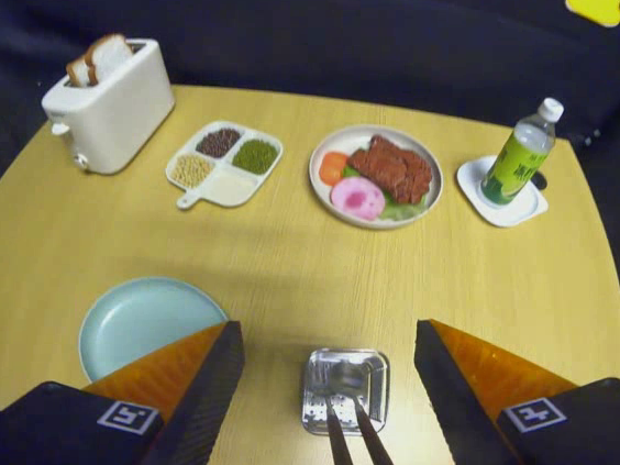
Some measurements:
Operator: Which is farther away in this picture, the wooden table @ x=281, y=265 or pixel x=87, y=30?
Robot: Pixel x=87, y=30.
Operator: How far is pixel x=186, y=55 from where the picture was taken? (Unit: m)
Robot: 0.638 m.
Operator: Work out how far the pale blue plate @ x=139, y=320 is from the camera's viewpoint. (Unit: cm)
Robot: 40.4 cm.
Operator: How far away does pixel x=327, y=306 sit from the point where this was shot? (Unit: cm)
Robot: 42.7 cm.
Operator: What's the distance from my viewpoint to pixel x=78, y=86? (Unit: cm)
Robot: 44.7 cm.
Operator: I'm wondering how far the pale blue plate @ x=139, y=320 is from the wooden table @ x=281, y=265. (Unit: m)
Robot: 0.202 m.
